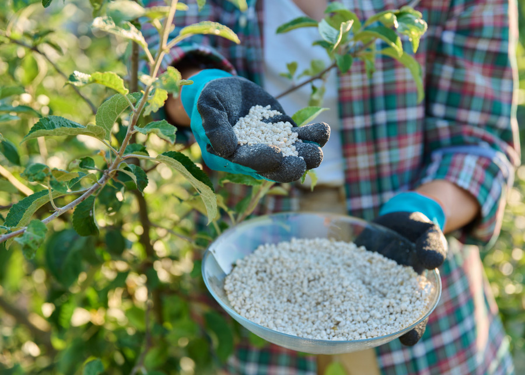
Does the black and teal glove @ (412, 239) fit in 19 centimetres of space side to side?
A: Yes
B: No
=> A
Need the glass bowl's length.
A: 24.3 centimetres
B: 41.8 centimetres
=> A
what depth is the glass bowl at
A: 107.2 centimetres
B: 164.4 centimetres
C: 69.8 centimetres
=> C
